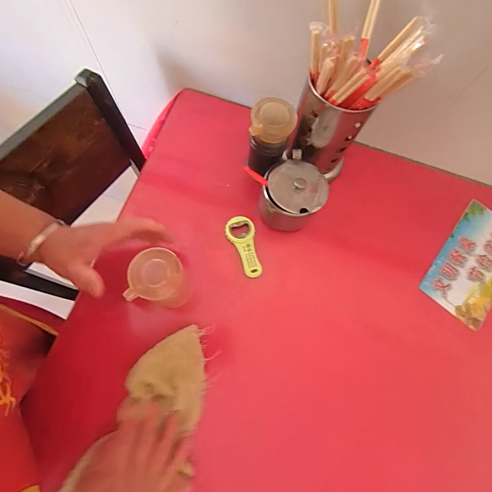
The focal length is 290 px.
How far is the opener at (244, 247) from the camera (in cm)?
45.2
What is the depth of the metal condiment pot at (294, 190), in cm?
45.1
